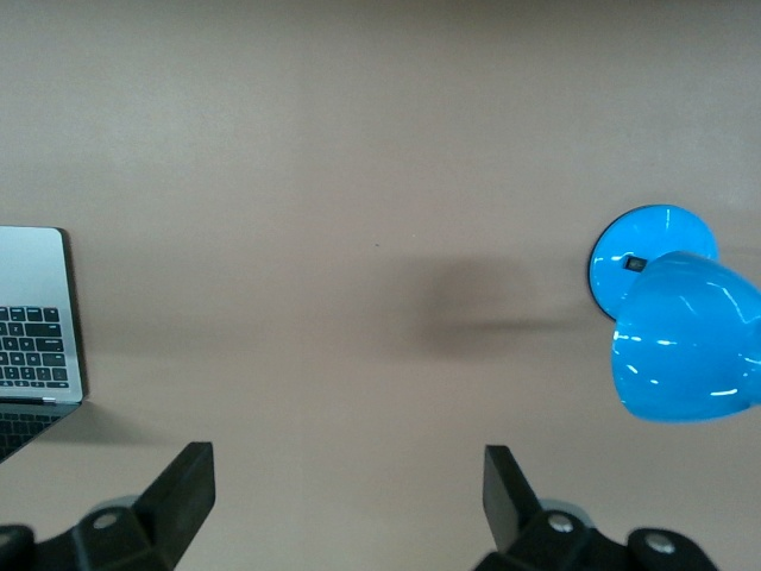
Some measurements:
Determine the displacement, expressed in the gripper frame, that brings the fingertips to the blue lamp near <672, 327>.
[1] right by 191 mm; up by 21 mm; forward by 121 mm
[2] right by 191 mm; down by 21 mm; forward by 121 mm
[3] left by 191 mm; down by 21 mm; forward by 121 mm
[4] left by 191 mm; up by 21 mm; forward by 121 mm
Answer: 1
